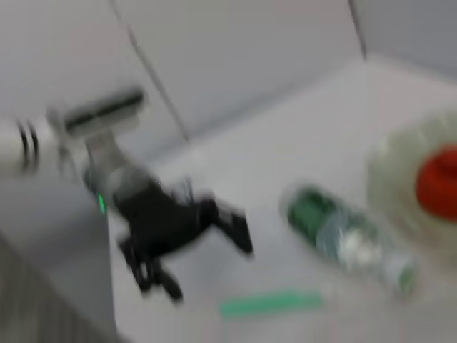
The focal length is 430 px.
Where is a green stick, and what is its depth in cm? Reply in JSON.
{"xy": [270, 304], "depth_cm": 47.1}
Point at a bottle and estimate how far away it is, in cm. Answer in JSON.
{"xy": [342, 239], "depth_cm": 46.2}
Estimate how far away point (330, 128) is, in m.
0.752
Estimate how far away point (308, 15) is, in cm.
84.4
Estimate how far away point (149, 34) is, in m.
0.789
